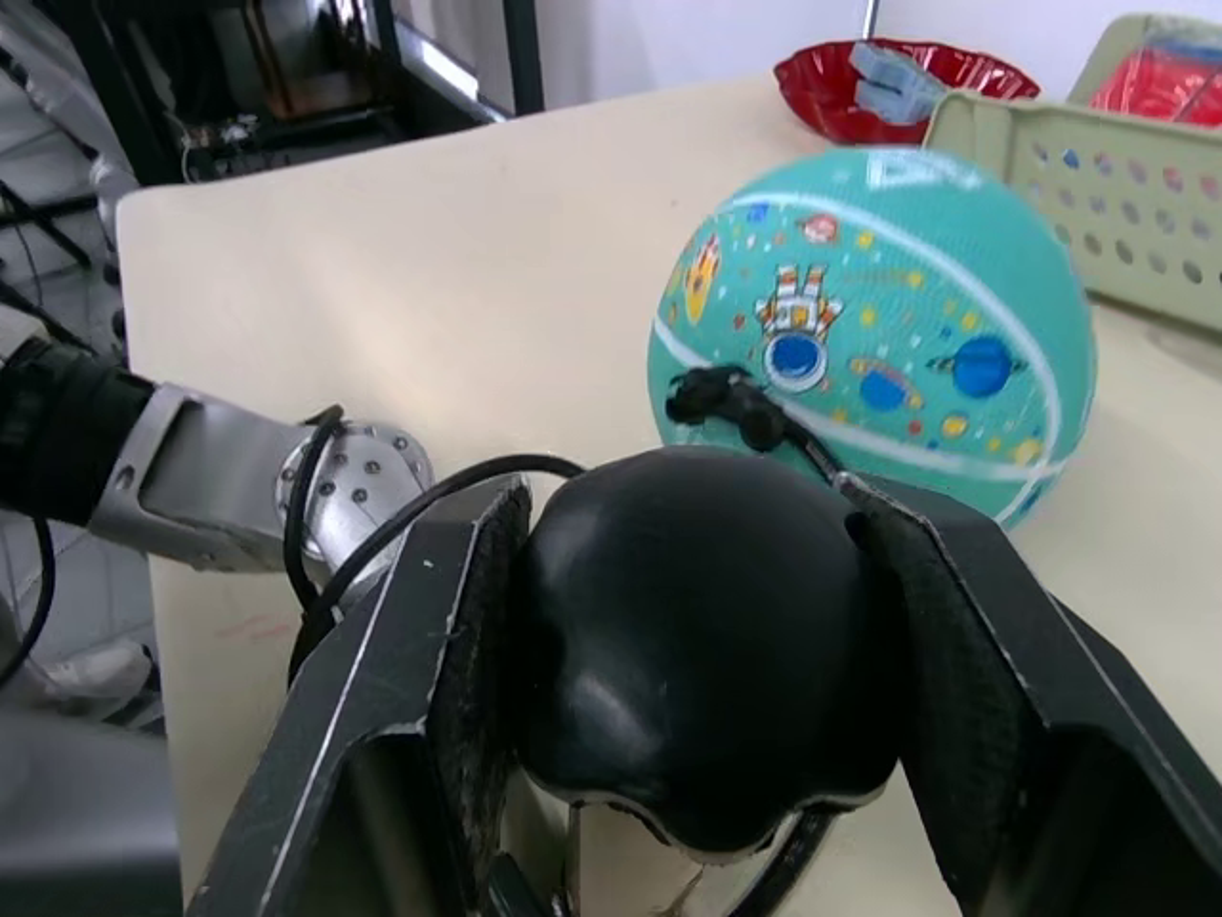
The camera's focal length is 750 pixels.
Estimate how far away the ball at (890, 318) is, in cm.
24.4
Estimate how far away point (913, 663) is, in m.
0.075
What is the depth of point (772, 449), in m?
0.226
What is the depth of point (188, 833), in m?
0.267
